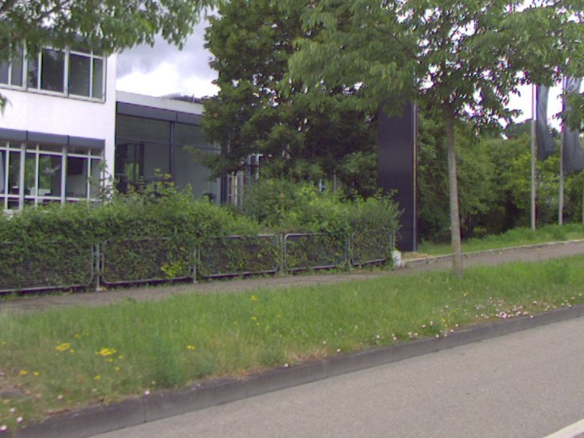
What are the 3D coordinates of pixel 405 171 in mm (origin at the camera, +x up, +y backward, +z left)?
(1336, -22599, -3178)

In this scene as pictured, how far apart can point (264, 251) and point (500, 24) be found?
6721 millimetres

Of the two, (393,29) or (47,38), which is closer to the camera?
(47,38)

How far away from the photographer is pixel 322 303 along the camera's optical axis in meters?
9.18

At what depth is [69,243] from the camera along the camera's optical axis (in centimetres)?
1285

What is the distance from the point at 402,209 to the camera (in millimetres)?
20572

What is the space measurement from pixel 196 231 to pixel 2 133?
494 inches

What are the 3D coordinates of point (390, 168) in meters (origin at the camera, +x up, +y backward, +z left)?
(1.43, -22.85, -2.79)

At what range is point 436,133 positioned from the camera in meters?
27.9

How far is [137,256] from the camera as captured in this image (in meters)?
14.0

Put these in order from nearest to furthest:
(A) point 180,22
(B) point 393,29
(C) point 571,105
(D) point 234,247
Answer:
(A) point 180,22, (B) point 393,29, (D) point 234,247, (C) point 571,105

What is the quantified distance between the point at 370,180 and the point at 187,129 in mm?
11094

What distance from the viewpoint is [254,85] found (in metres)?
23.9

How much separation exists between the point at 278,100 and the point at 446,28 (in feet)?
54.9

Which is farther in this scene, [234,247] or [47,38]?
[234,247]

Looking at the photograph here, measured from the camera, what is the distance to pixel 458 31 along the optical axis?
532 inches

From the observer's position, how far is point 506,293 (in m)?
10.7

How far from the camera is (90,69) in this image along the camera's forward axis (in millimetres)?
27460

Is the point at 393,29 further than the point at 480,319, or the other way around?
the point at 393,29

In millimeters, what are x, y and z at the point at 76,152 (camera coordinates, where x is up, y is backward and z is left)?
(2348, -27033, 7931)

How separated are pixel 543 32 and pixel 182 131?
23668 mm

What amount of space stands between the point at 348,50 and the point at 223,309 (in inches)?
207

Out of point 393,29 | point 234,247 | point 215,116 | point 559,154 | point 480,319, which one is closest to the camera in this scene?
point 480,319
